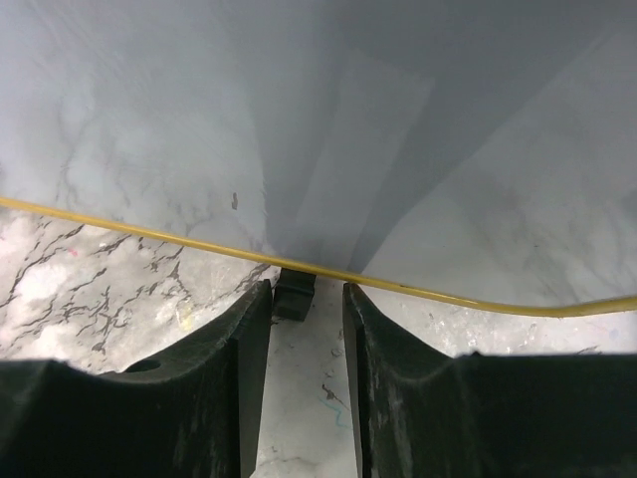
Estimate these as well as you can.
Give me the range from the camera to the surface at <429, 423>.
4.2 cm.
At what distance from the camera does the surface at <29, 174> appear?
15.3 cm.
What's the depth to the surface at <284, 242>?
14.9 cm.
The surface at <4, 283> and the surface at <223, 391>: which one is nearer to the camera?
The surface at <223, 391>.
Depth of the surface at <585, 293> from the viewer?
14.9 cm.
The surface at <24, 213>: more than 9.5 cm from the lens or not? Write 1 for yes and 0 for no.
1
